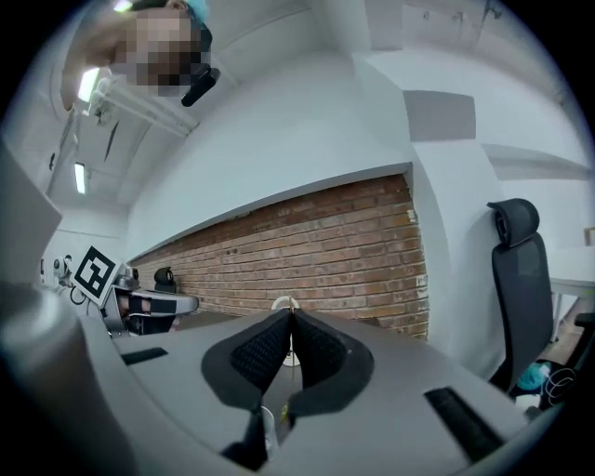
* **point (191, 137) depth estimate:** 1.192m
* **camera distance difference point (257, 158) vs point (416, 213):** 0.215m
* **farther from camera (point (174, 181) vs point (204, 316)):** point (174, 181)
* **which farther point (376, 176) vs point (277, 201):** point (277, 201)
